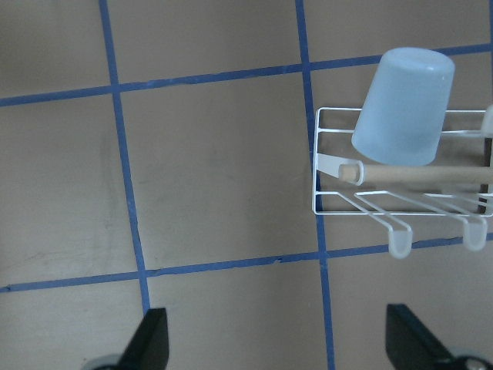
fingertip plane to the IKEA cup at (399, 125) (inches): 5.7
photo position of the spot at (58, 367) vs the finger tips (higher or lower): lower
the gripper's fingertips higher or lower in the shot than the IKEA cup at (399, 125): lower
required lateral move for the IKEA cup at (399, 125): right
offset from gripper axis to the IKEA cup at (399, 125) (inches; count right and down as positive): [4.5, -3.8]
